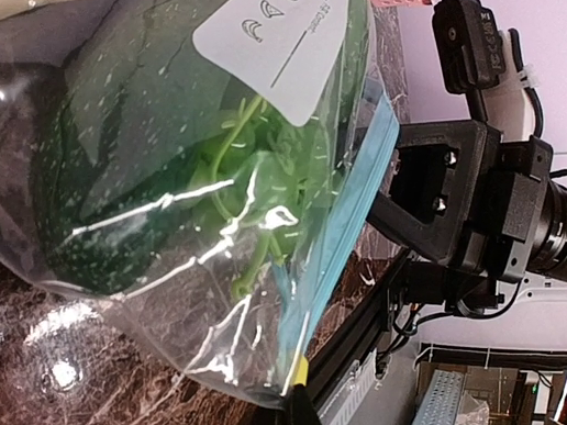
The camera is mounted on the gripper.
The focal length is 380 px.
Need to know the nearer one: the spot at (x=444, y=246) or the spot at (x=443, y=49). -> The spot at (x=444, y=246).
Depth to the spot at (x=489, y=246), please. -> Approximately 14.7cm.
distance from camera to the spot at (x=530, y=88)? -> Approximately 15.6cm.
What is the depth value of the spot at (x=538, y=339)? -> Approximately 62.3cm.
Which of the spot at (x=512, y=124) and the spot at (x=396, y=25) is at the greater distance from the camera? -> The spot at (x=396, y=25).
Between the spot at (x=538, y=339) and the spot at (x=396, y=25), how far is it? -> Approximately 66.8cm.
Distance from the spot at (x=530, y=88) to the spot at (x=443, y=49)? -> Approximately 5.4cm.
